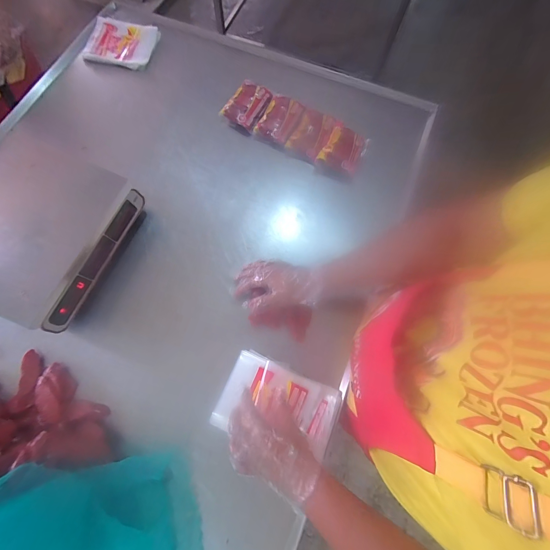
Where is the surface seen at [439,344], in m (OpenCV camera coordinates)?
(0.168, 0.071, 0.288)

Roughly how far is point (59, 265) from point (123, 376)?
269mm

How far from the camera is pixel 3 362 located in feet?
1.978

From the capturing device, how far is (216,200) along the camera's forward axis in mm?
726

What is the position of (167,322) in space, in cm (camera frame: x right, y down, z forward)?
(-25.2, 11.0, 66.0)

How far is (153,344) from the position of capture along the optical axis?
0.637 meters

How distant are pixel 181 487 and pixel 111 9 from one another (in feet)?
4.383

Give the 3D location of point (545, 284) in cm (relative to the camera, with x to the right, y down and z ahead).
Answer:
(21.1, 0.8, 21.9)

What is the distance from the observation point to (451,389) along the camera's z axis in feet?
0.859

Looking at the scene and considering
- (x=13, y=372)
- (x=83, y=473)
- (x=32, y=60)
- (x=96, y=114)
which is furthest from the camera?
(x=32, y=60)

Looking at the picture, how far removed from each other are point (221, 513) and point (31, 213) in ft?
2.373

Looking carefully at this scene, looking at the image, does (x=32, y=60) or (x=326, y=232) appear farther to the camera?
(x=32, y=60)

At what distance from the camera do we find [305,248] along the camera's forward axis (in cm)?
68.3

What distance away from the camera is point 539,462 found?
0.601 ft

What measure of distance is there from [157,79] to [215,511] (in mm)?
1141

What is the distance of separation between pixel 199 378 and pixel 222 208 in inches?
16.41

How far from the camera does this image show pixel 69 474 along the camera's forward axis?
18.59 inches

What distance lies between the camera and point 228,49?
0.874 meters

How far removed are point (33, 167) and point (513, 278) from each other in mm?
861

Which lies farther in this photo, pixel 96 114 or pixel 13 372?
pixel 96 114

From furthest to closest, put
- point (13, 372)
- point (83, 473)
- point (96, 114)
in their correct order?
point (96, 114) > point (13, 372) > point (83, 473)

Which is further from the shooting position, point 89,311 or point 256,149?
point 256,149

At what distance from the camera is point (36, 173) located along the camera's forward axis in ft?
2.020
